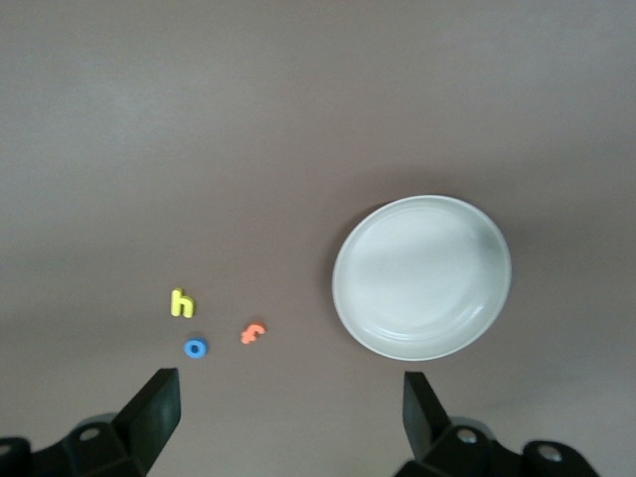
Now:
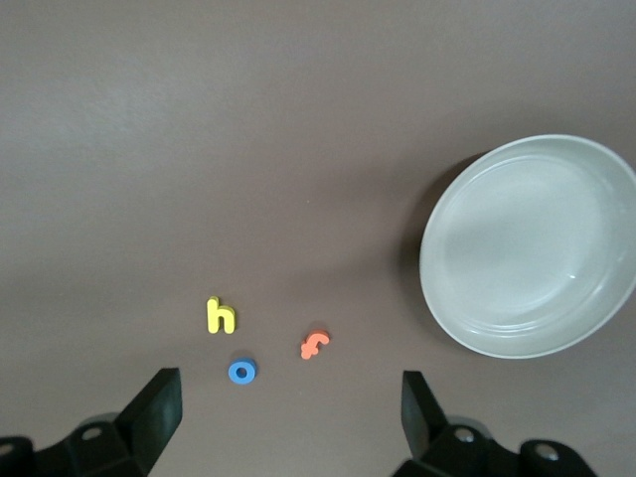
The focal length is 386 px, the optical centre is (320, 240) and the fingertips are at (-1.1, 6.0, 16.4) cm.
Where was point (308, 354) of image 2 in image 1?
[247, 340]
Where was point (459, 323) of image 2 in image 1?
[365, 329]
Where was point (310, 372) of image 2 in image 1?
[248, 354]
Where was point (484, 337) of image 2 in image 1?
[384, 341]
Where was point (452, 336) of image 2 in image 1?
[357, 339]
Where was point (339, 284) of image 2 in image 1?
[275, 289]
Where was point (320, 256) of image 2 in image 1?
[262, 266]
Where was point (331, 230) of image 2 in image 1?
[271, 247]
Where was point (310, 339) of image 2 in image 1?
[250, 329]
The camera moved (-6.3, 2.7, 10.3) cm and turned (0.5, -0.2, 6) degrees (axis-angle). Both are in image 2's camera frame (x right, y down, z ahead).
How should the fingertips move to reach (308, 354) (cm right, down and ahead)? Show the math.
Same point in image 1: (247, 340)
Lens distortion: small
With the camera's turn undone = (247, 340) rotated by (-0.5, 0.2, -6) degrees = (259, 351)
Shift in x = 259 − 308 = -49 px
Pixels from centre = 259 − 320 = -61 px
Depth = (focal length × move right − pixels from centre × move ahead) ÷ shift = (386 × (-6.3) − (-61) × 10.3) ÷ (-49) = (-2431.8 − (-628.3)) ÷ (-49) = -1803.5 ÷ (-49) = 36.8 cm
Right of the camera = (x − centre x) × depth ÷ focal length = (308 − 320) × 36.8 ÷ 386 = -1.1 cm
Down from the camera = (y − centre y) × depth ÷ focal length = (354 − 240) × 36.8 ÷ 386 = 10.9 cm
Offset = (right, down, depth) − fingertips = (-1.1, 10.9, 36.8) − (-1.1, 6.0, 16.4) = (0.0, 4.9, 20.4) cm
Between the fingers? no
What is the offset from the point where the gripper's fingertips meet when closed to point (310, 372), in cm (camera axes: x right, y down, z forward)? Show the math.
Same point in image 1: (248, 354)
Lens distortion: small
With the camera's turn undone = (248, 354) rotated by (-0.5, 0.2, -6) degrees = (262, 364)
Shift in x = 262 − 310 = -48 px
Pixels from centre = 262 − 320 = -58 px
Depth = (focal length × move right − pixels from centre × move ahead) ÷ shift = (386 × (-6.3) − (-58) × 10.3) ÷ (-48) = (-2431.8 − (-597.4)) ÷ (-48) = -1834.4 ÷ (-48) = 38.2 cm
Right of the camera = (x − centre x) × depth ÷ focal length = (310 − 320) × 38.2 ÷ 386 = -1.0 cm
Down from the camera = (y − centre y) × depth ÷ focal length = (372 − 240) × 38.2 ÷ 386 = 13.1 cm
Offset = (right, down, depth) − fingertips = (-1.0, 13.1, 38.2) − (-1.1, 6.0, 16.4) = (0.1, 7.1, 21.8) cm
Between the fingers? no
